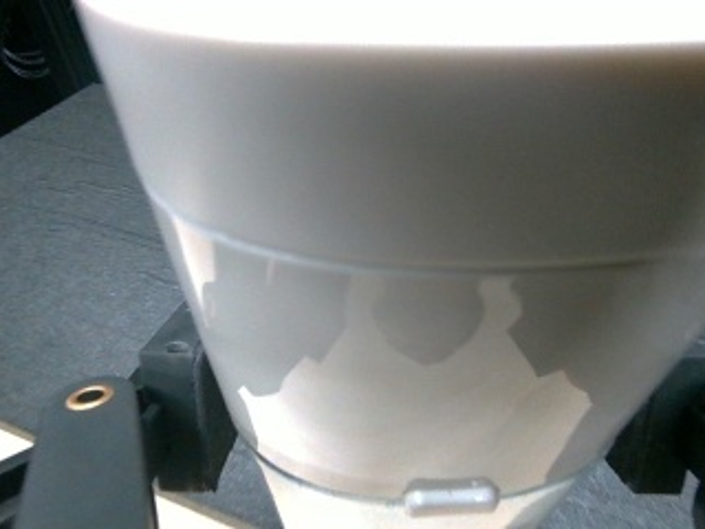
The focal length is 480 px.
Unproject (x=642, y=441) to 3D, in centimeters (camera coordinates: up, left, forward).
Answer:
(-2.8, -4.6, 7.4)

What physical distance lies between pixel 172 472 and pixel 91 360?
116mm

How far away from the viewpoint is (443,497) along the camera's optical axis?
0.207 ft

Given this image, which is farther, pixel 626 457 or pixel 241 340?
pixel 626 457

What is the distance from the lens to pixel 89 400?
6.8cm

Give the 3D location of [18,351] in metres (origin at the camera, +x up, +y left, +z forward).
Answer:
(-0.032, 0.124, 0.178)

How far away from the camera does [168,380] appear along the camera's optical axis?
7.4 centimetres

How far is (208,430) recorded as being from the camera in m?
0.077

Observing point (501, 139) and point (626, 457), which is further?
point (626, 457)

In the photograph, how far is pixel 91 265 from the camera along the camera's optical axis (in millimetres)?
209

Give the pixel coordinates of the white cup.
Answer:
(443,221)

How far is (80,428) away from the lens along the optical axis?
0.061m

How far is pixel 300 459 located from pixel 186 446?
2.1cm

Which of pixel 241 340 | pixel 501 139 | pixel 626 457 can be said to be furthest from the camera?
pixel 626 457

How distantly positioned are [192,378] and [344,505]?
0.098 feet

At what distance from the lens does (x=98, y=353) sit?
0.176 meters

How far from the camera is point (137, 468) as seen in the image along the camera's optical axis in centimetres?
5.5

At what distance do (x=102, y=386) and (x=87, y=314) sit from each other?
5.42 inches
